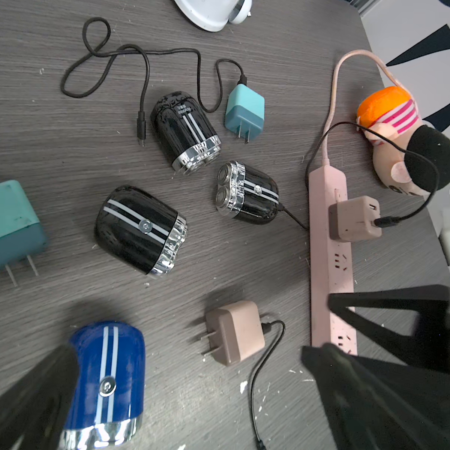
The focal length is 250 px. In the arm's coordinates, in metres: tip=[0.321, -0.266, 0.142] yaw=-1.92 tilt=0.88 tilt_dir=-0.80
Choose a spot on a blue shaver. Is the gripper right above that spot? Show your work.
Blue shaver: at (108, 374)
Where the gripper would land: (130, 332)
Offset right in the picture ≈ -0.013 m
Offset up in the picture ≈ -0.022 m
Picture right, in the arm's axes = (cos(yaw), sin(yaw)) = (cos(-1.92), sin(-1.92)) = (-0.342, -0.940)
Picture up, in the arm's axes = (-sin(yaw), cos(yaw)) = (0.940, -0.342)
Move = offset right × picture right + offset up × picture up = -0.013 × (-0.342, -0.940) + (-0.022) × (0.940, -0.342) = (-0.016, 0.020) m
Target = tip + move = (0.321, -0.266) + (-0.016, 0.020) = (0.305, -0.246) m
Length of the move = √((-0.016)² + 0.020²) = 0.026 m
Lined up (within 0.02 m)? 0.026 ≥ 0.02, so no
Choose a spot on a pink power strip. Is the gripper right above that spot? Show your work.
Pink power strip: at (327, 249)
Where the gripper would land: (130, 332)
Offset right in the picture ≈ 0.231 m
Offset up in the picture ≈ 0.072 m
Picture right, in the arm's axes = (cos(yaw), sin(yaw)) = (cos(-1.92), sin(-1.92)) = (-0.342, -0.940)
Picture up, in the arm's axes = (-sin(yaw), cos(yaw)) = (0.940, -0.342)
Move = offset right × picture right + offset up × picture up = 0.231 × (-0.342, -0.940) + 0.072 × (0.940, -0.342) = (-0.011, -0.242) m
Target = tip + move = (0.321, -0.266) + (-0.011, -0.242) = (0.310, -0.508) m
Length of the move = √((-0.011)² + (-0.242)²) = 0.242 m
Lined up (within 0.02 m)? 0.242 ≥ 0.02, so no
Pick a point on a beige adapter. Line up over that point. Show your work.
Beige adapter: at (355, 218)
Where the gripper would land: (130, 332)
Offset right in the picture ≈ 0.234 m
Offset up in the picture ≈ 0.099 m
Picture right, in the arm's axes = (cos(yaw), sin(yaw)) = (cos(-1.92), sin(-1.92)) = (-0.342, -0.940)
Picture up, in the arm's axes = (-sin(yaw), cos(yaw)) = (0.940, -0.342)
Move = offset right × picture right + offset up × picture up = 0.234 × (-0.342, -0.940) + 0.099 × (0.940, -0.342) = (0.013, -0.254) m
Target = tip + move = (0.321, -0.266) + (0.013, -0.254) = (0.334, -0.520) m
Length of the move = √(0.013² + (-0.254)²) = 0.254 m
Lined up before the move (within 0.02 m)? 0.254 ≥ 0.02, so no
